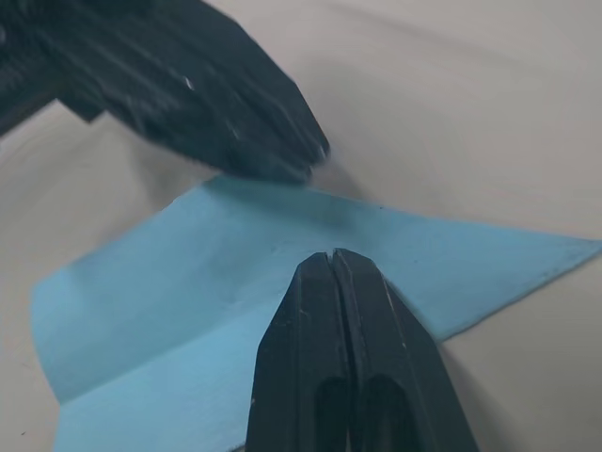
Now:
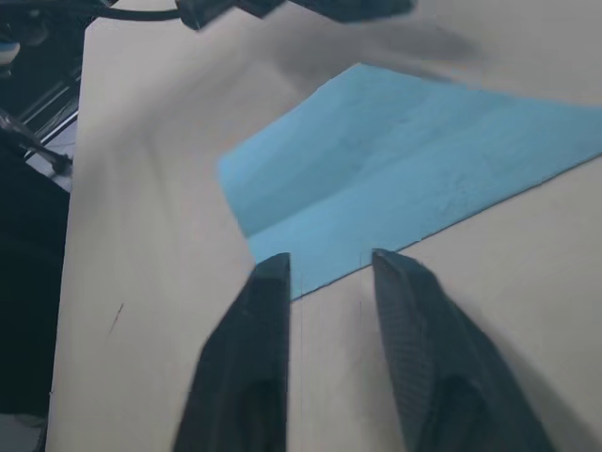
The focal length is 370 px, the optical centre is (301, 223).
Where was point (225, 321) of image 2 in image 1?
on the gripper
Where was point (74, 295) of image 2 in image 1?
out of view
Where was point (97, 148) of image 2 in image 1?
out of view
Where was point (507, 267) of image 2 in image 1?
[595, 298]
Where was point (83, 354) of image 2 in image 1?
out of view
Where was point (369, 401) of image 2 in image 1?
out of view
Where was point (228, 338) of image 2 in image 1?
on the gripper
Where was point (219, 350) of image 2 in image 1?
on the gripper
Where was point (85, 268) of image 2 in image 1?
out of view
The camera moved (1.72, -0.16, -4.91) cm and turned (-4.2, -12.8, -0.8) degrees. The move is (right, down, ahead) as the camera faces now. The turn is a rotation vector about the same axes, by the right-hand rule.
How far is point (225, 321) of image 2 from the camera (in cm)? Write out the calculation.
In image 1: it moves with the camera, so can't triangulate
Depth ≈ 7.1 cm
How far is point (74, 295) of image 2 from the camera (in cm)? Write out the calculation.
In image 1: out of view, so can't triangulate
Depth ≈ 21.5 cm
